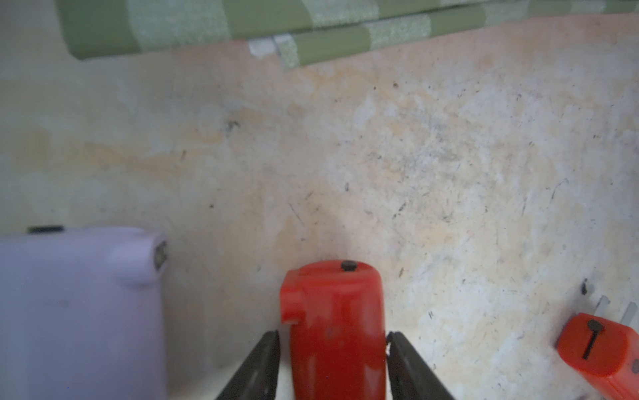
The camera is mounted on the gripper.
- Please report the distance between the lens and the point at (460, 59). Measure in cm. Digits only.
= 10.7
- Please compute the straight-line distance between the point at (552, 260) and the point at (542, 125). Measure in cm. Digits only.
= 7.9
- In this photo, does the point at (372, 336) lie less than 4 cm from the point the shot was taken from? True or false?
= False
- Compared with the point at (542, 125), is the point at (256, 193) farther from the camera? True or false?
= False
